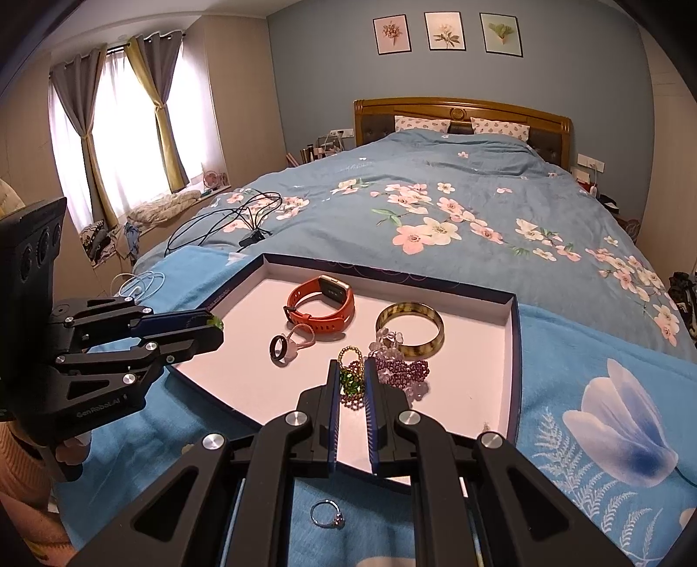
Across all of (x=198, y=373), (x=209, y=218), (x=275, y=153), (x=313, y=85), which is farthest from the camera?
(x=275, y=153)

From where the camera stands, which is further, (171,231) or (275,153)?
(275,153)

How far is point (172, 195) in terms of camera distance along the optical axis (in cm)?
183.2

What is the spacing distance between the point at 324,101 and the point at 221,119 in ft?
3.23

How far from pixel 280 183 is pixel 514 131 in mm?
1575

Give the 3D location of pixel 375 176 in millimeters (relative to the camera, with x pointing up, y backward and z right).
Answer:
(417, -823, 85)

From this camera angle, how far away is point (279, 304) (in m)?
0.29

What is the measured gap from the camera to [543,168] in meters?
1.16

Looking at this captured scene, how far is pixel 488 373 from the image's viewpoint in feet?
0.63

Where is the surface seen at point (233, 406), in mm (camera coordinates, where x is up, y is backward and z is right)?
(-85, -194, -95)

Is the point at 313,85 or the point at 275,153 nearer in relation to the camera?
the point at 313,85

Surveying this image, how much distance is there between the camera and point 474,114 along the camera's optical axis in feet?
4.82

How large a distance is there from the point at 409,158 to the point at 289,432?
130.6 centimetres

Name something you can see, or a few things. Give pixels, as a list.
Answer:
- pink ring [289, 344]
- silver ring [327, 514]

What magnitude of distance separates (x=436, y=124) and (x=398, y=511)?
2.13m

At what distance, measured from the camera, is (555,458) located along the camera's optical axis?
0.12 m

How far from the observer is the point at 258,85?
6.320 feet

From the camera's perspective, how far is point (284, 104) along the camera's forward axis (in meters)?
2.22
